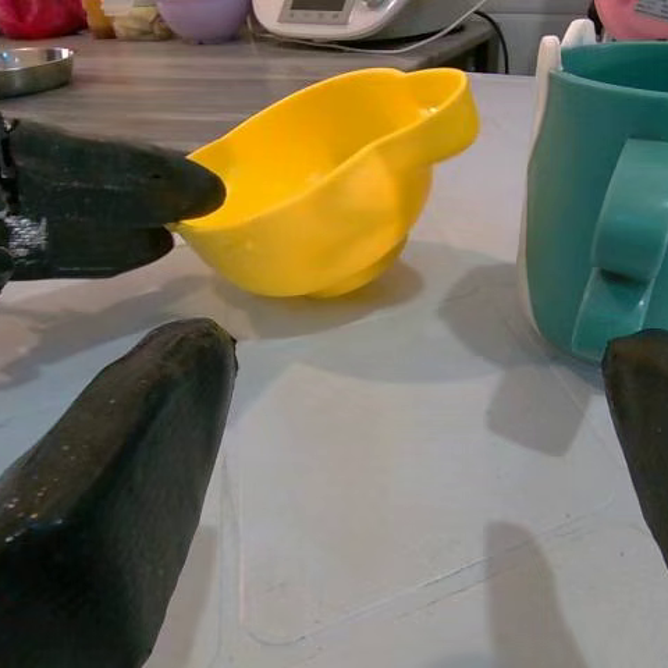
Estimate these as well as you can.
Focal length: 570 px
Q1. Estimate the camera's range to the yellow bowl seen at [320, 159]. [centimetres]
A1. 25.6 cm.

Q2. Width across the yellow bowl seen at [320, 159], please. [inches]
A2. 4.2 in.

